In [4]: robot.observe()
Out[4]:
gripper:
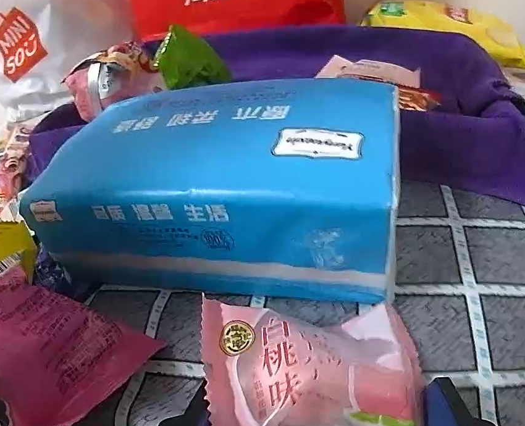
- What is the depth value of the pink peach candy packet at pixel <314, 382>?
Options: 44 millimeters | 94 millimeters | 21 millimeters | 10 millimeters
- 94 millimeters
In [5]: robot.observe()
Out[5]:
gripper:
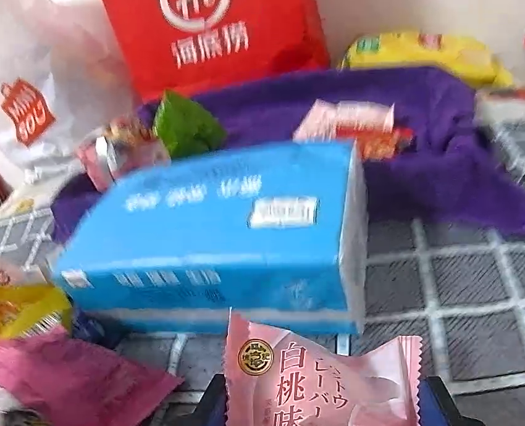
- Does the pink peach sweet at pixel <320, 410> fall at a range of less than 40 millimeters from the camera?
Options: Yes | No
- No
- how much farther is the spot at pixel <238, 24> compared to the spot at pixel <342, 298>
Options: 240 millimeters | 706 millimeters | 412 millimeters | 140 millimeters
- 240 millimeters
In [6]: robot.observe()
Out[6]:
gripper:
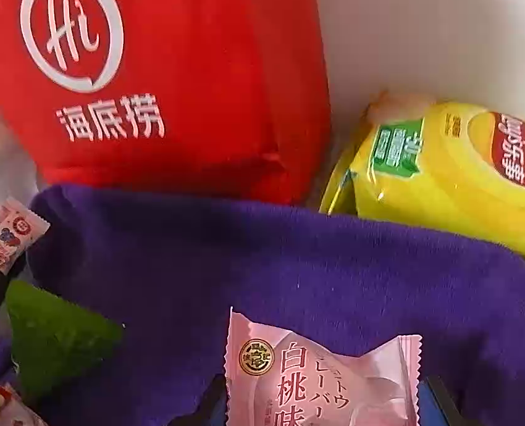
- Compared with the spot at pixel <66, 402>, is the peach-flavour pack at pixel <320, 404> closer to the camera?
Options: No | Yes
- Yes
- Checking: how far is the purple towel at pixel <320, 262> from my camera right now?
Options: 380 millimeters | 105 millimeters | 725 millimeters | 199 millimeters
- 199 millimeters
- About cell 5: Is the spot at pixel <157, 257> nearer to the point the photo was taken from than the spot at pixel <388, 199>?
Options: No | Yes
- Yes
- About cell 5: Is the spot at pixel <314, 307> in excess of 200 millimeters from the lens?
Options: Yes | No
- No
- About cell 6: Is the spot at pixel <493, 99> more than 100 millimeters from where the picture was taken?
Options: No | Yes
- Yes
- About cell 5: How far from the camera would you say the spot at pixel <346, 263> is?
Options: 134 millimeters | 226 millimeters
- 134 millimeters
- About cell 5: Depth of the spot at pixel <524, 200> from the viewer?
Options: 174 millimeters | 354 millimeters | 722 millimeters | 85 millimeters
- 174 millimeters
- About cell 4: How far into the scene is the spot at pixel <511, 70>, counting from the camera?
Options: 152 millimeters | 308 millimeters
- 308 millimeters
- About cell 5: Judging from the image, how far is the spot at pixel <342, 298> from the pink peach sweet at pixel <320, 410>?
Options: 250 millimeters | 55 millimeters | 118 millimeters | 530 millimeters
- 55 millimeters
